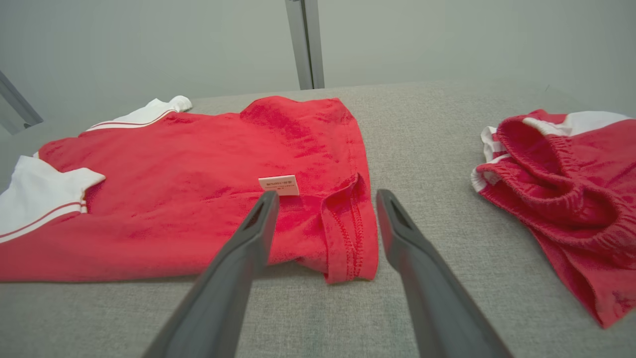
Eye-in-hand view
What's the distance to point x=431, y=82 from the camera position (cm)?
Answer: 40.4 cm
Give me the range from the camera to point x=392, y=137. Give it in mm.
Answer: 279 mm
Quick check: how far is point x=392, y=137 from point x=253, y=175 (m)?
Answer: 0.158 m
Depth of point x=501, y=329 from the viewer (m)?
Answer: 0.141 m
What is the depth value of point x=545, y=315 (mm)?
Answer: 142 mm
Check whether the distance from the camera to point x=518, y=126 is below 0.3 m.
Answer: yes
